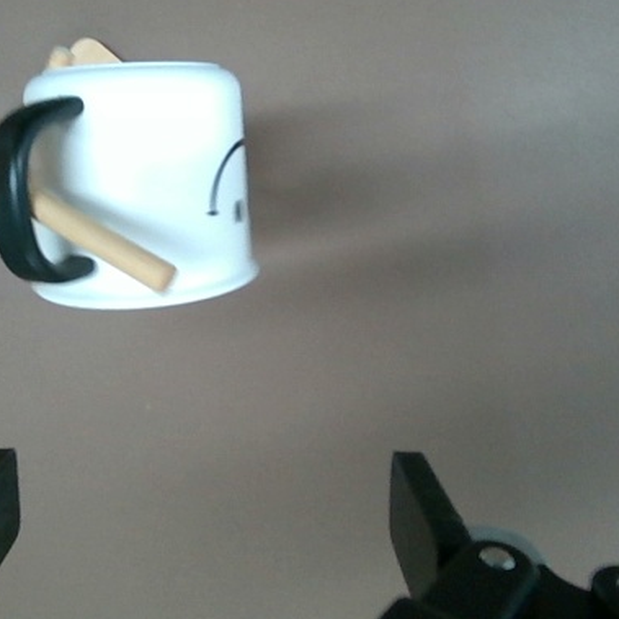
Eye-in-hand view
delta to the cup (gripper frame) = 2.3 cm left, 8.8 cm up, 6.5 cm forward
